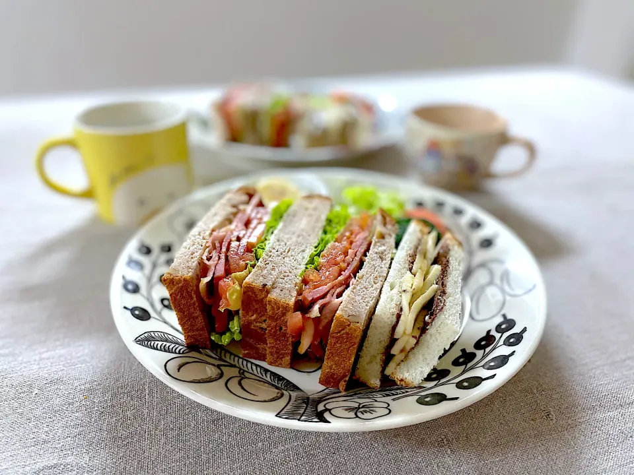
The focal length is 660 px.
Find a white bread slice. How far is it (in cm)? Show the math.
Location: (358, 306)
Endpoints: (328, 386), (390, 218)
Span in the image = √((390 − 328)² + (386 − 218)²) = 179 px
Physical span ≈ 10.1 cm
Distance = focal length × physical span / span in the image = 660 × 10.1 / 179 = 37.2 cm
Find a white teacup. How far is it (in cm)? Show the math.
Location: (459, 145)
Endpoints: (405, 137), (535, 154)
Span in the image = √((535 − 405)² + (154 − 137)²) = 131 px
Physical span ≈ 11.4 cm
Distance = focal length × physical span / span in the image = 660 × 11.4 / 131 = 57.4 cm
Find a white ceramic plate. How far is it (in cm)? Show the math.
Location: (298, 389)
Endpoints: (117, 323), (543, 320)
Span in the image = √((543 − 117)² + (323 − 320)²) = 426 px
Physical span ≈ 24.7 cm
Distance = focal length × physical span / span in the image = 660 × 24.7 / 426 = 38.3 cm
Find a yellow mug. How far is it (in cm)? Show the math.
Location: (128, 158)
Endpoints: (37, 169), (187, 151)
Span in the image = √((187 − 37)² + (169 − 151)²) = 151 px
Physical span ≈ 11.9 cm
Distance = focal length × physical span / span in the image = 660 × 11.9 / 151 = 52.0 cm
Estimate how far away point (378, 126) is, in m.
0.685
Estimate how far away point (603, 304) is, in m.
0.455
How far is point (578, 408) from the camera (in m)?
0.375
